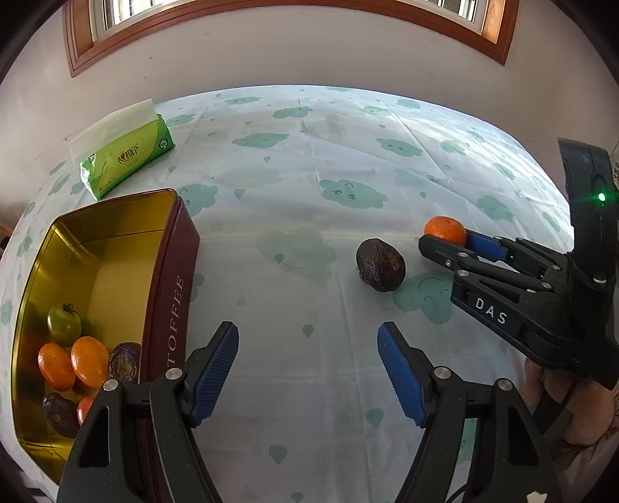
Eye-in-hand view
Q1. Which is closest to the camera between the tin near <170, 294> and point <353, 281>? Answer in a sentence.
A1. The tin near <170, 294> is closest.

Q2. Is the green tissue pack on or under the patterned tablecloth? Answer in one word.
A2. On

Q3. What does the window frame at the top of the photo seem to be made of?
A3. The window frame seems to be made of brown wood.

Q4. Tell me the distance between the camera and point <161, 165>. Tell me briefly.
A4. 24.6cm.

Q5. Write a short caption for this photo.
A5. Black grippers work over a table with a cloud-patterned cloth, where small fruits are being sorted near an open box.

